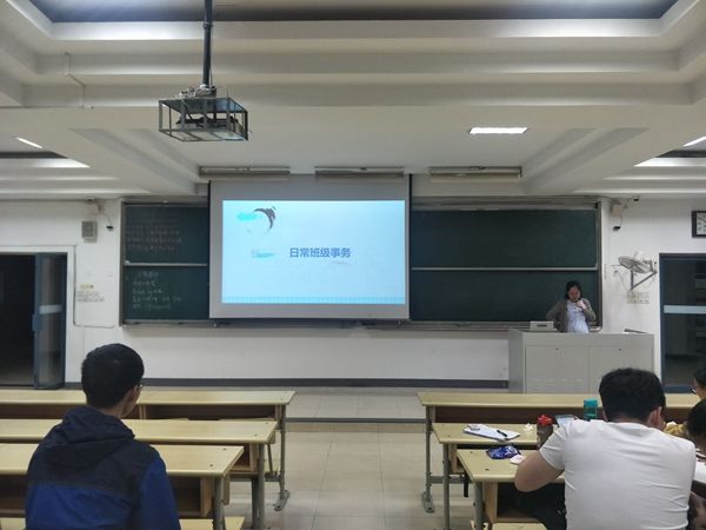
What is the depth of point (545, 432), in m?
2.325
